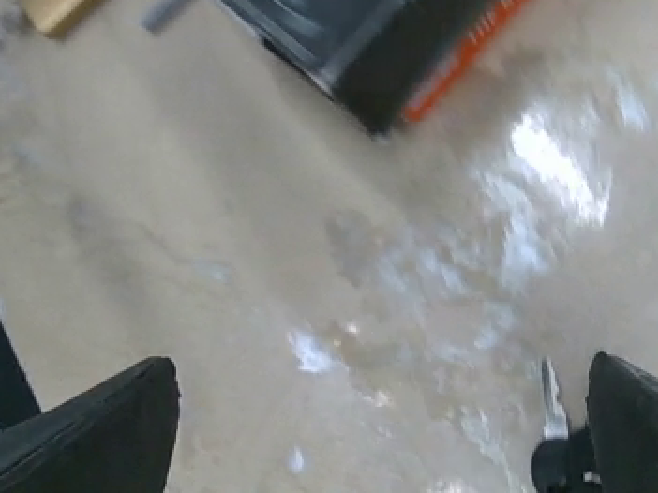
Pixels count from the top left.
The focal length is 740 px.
Of the key @ (568, 462) and the table @ (336, 253), the one nearer the lens is the key.
Relative to the camera, the surface at (458, 154) sits at a depth of 319 mm.
The surface at (608, 128) sits 294 mm from the camera.
The vector from the key @ (568, 462) to the surface at (353, 188) has a length of 151 mm.
